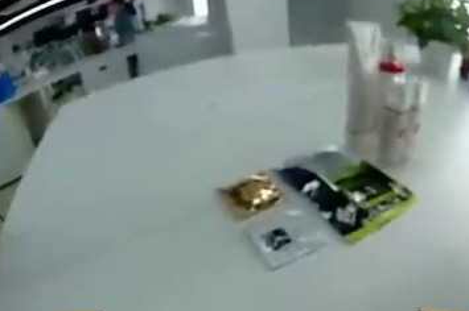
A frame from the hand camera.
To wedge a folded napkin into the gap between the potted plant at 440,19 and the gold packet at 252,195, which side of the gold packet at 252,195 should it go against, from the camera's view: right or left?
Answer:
Right.
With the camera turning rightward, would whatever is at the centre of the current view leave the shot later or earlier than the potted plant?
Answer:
Earlier.
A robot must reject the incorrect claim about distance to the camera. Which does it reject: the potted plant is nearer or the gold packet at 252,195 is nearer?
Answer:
The potted plant is nearer.
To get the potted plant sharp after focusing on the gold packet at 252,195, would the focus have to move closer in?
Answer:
No.
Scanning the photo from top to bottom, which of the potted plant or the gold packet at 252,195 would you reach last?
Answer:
The gold packet.
